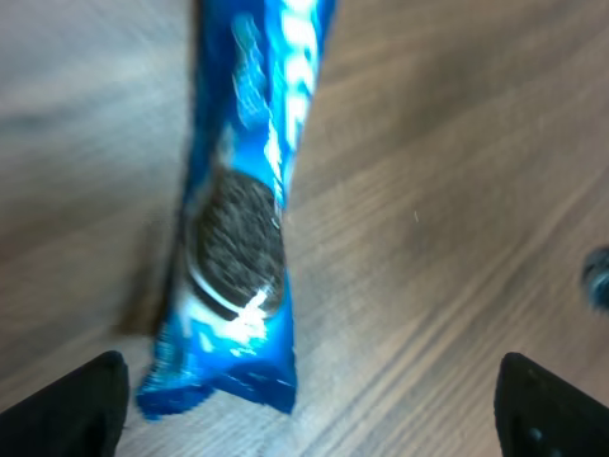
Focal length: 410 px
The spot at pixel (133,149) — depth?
0.149 m.
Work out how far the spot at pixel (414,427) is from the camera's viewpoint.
0.214 m.
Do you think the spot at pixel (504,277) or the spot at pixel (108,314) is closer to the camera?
That would be the spot at pixel (108,314).
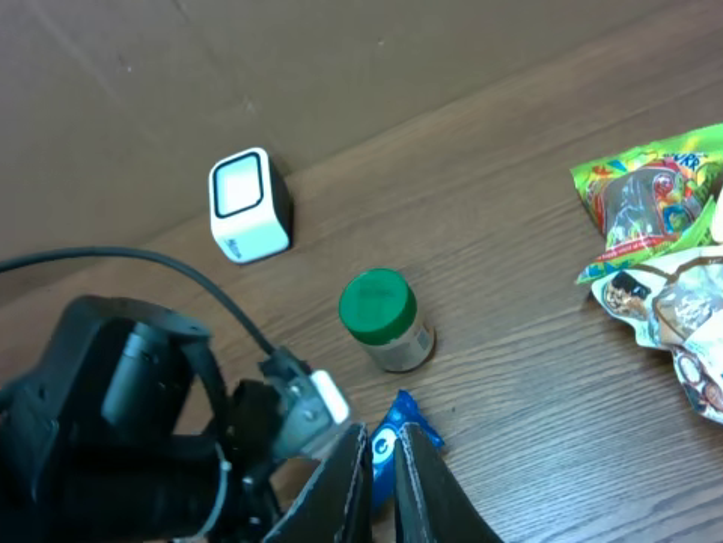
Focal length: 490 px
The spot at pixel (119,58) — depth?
0.593 m.
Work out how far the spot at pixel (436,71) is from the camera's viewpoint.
0.650 m.
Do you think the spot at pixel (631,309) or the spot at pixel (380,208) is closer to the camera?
That would be the spot at pixel (631,309).
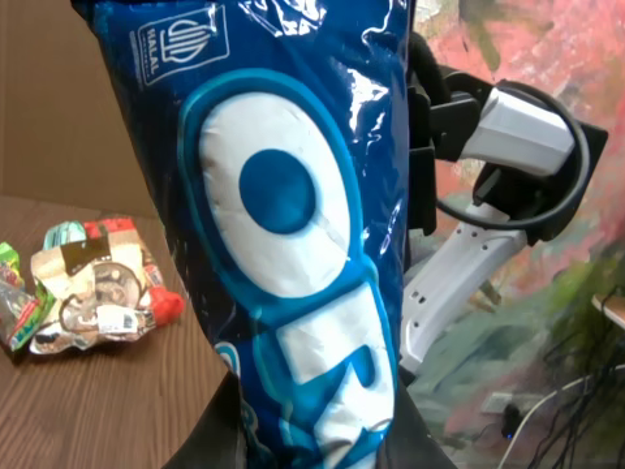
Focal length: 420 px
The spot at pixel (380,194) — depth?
0.064 m.
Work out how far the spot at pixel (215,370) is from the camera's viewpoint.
0.591 m.
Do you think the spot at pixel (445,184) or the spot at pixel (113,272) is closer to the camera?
That would be the spot at pixel (113,272).
